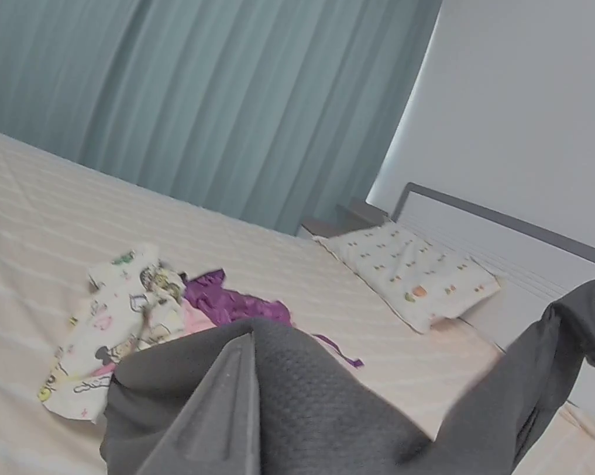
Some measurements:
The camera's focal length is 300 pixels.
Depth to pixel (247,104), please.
The camera is 56.1 inches from pixel (247,104).
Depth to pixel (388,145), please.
The camera is 71.3 inches from pixel (388,145).
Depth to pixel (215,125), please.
The camera is 55.5 inches from pixel (215,125).
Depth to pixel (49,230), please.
The camera is 20.1 inches from pixel (49,230).
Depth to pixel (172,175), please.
The camera is 56.2 inches from pixel (172,175).
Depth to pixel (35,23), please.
The camera is 34.7 inches from pixel (35,23).
